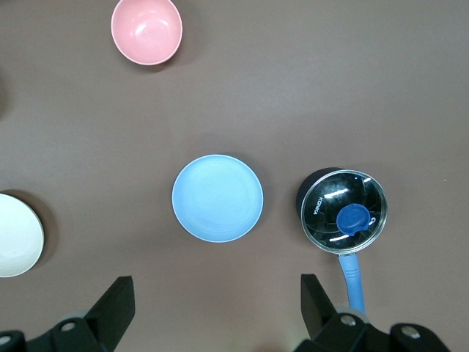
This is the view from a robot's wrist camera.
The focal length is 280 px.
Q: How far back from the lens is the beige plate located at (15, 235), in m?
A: about 0.640 m
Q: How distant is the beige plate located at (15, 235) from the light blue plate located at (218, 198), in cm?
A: about 47.1 cm
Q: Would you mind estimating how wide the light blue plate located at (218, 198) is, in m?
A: about 0.201 m
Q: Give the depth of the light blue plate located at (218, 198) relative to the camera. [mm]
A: about 642 mm
